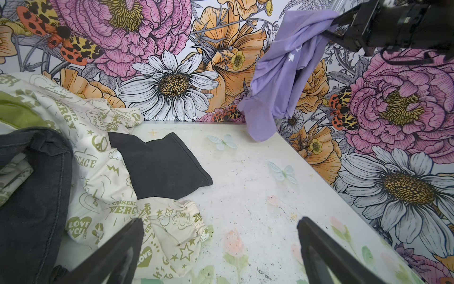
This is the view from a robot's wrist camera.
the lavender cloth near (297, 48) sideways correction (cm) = right by 18.8
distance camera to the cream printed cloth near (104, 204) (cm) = 25.6
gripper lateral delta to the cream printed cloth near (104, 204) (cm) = left by 18.5
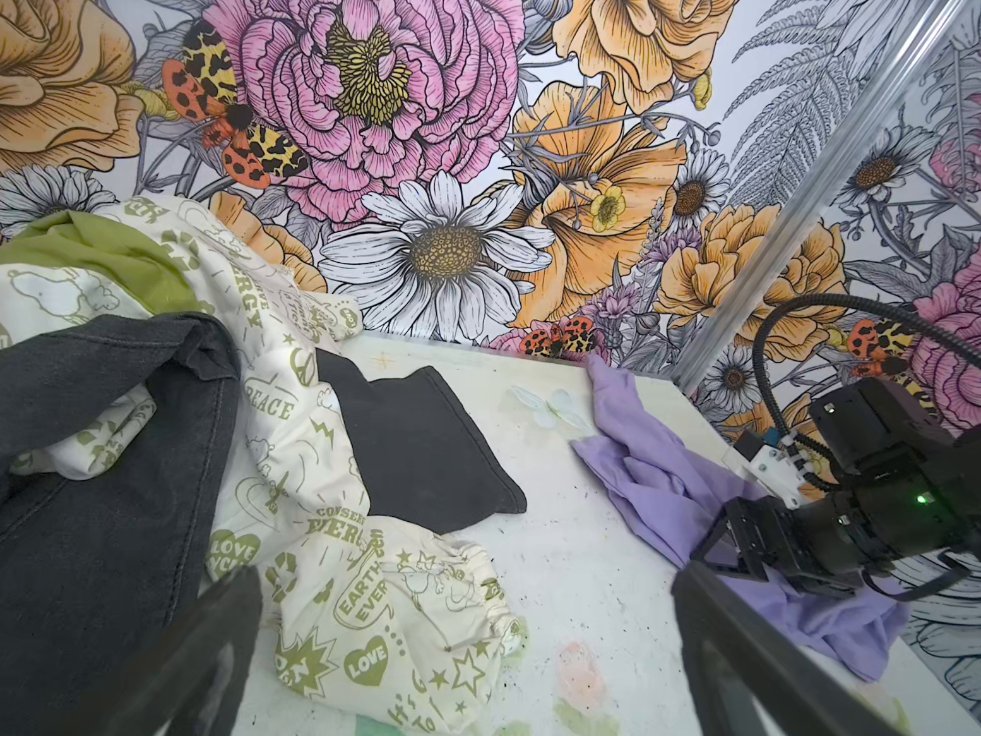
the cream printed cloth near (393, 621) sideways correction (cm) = left by 5.2
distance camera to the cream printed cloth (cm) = 30.5
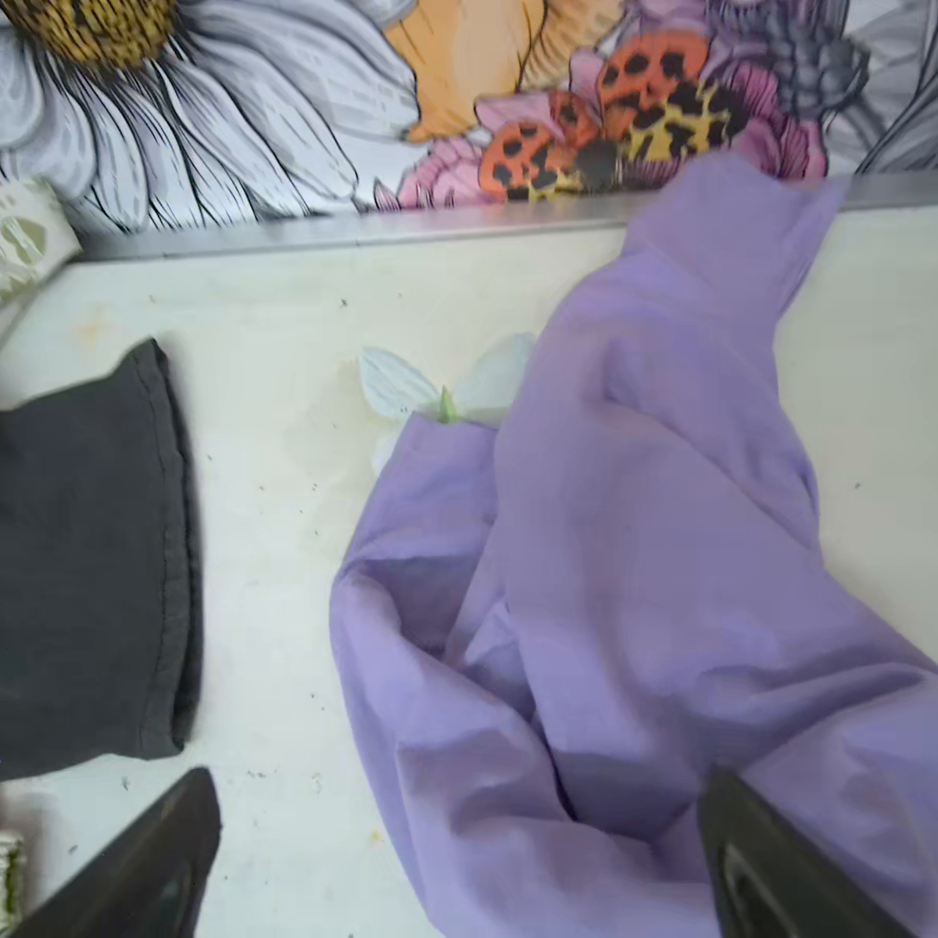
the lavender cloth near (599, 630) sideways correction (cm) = right by 5.6
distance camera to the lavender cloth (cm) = 19.9
